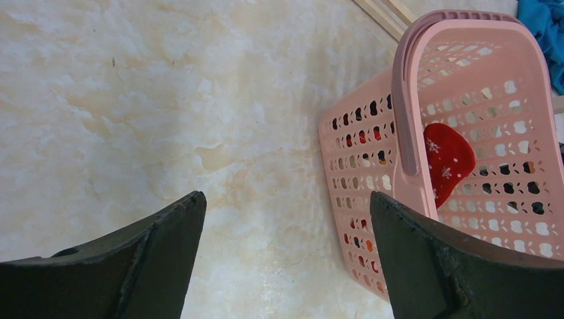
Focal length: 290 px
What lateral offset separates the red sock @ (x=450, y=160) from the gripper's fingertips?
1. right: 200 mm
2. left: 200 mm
1
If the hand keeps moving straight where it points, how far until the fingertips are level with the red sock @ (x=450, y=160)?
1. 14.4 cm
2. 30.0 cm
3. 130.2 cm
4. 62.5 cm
1
